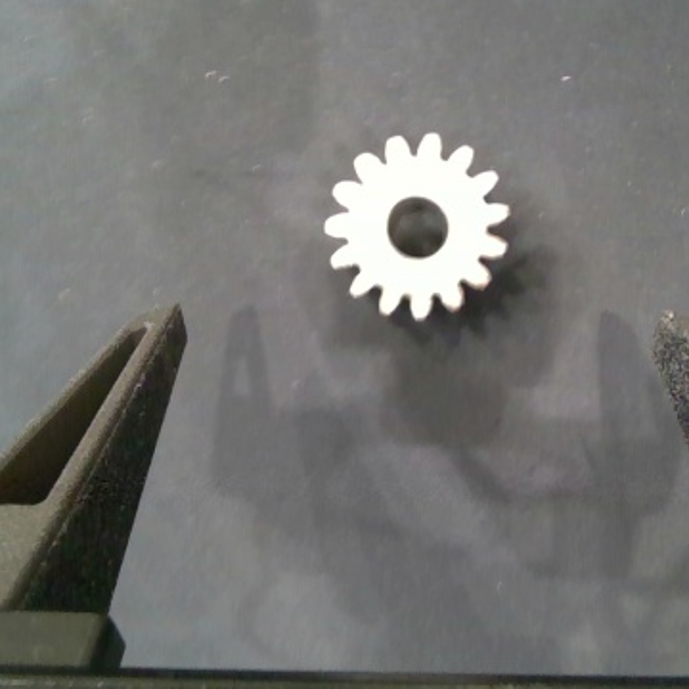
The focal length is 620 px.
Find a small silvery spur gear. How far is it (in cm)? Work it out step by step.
Location: (416, 188)
Opposite edges: (412, 312), (421, 140)
Size in the image = √((421 − 412)² + (312 − 140)²) = 172 px
Physical size ≈ 3.9 cm
Distance from the camera = focal length × physical size ÷ size in the image = 620 × 3.9 ÷ 172 = 14.1 cm
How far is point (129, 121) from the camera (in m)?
0.167
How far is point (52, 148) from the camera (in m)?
0.169
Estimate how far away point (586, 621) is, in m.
0.181
